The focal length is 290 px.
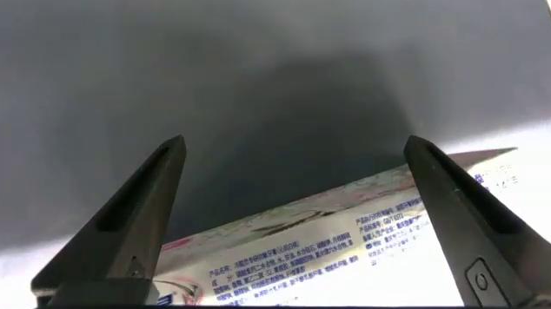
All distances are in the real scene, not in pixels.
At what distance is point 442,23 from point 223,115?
164mm

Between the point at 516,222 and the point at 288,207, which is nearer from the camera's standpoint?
the point at 516,222

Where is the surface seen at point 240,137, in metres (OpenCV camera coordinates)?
(-0.020, -0.010, 0.162)

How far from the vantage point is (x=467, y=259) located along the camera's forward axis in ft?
0.28

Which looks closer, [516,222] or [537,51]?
[516,222]

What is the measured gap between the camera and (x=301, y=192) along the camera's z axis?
0.545 feet

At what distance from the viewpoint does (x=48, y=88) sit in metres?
0.15

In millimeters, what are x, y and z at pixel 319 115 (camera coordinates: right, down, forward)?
(26, -23, 172)

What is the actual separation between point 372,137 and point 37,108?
185 mm

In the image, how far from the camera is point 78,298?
59 mm

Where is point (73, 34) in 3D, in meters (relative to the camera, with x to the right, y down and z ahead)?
(-0.108, -0.064, 0.152)

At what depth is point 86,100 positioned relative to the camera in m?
0.15

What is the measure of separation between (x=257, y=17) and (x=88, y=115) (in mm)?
110

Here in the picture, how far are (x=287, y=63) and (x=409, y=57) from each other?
0.274 ft

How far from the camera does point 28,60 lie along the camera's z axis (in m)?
0.15

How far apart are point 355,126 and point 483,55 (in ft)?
0.37

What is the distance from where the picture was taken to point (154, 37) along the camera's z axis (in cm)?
16.0

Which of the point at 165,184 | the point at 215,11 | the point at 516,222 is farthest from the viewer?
the point at 215,11

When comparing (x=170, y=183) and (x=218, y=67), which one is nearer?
(x=170, y=183)

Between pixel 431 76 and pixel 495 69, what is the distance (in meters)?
0.05

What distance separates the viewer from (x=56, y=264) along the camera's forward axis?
6.7 centimetres

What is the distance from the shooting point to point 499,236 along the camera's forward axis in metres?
0.08

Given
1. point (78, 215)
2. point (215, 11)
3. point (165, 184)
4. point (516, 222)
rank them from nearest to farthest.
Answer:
point (516, 222)
point (165, 184)
point (78, 215)
point (215, 11)
